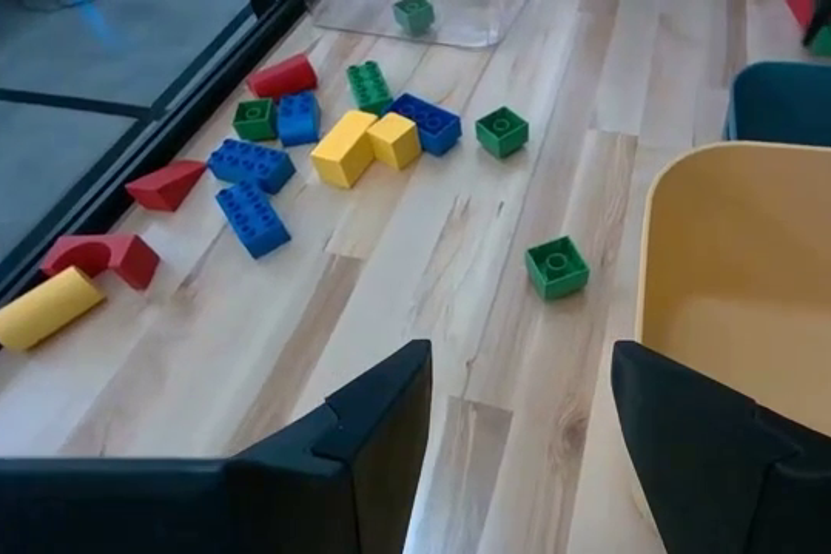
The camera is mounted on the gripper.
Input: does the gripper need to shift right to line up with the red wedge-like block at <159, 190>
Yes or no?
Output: no
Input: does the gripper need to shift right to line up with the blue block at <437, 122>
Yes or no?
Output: no
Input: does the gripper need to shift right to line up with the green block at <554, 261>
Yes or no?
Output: yes
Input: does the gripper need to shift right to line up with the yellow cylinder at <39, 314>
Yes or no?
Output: no
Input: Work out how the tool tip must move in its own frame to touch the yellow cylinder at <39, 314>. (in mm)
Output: left: 305mm, down: 78mm, forward: 207mm
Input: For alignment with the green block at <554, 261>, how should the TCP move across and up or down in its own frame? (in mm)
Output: right: 40mm, down: 45mm
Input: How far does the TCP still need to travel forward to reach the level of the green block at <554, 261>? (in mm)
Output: 220mm
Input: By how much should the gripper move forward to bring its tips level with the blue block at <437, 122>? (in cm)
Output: 34.3cm
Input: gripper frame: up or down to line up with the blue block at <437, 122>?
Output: up
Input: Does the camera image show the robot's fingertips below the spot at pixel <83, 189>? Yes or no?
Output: yes
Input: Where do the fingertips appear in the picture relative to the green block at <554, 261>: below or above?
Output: below
